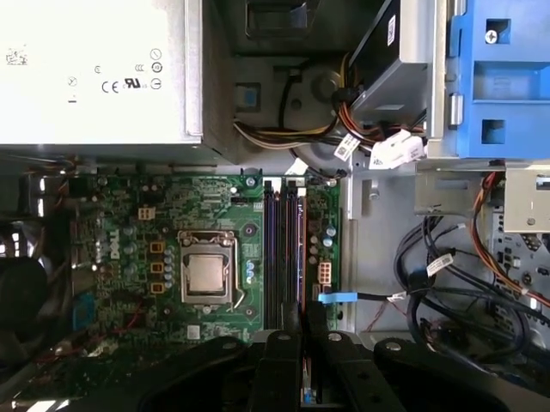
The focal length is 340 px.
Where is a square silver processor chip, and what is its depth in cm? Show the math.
Position in the image: (204, 275)
Edges: (205, 255), (205, 292)
Span in the image = 292 - 255 = 37 px
True span: about 3.3 cm
Depth = focal length * true span / span in the image = 340 * 3.3 / 37 = 30.3 cm
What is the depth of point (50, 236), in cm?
23.3
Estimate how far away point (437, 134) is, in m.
0.154
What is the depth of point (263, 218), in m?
0.305
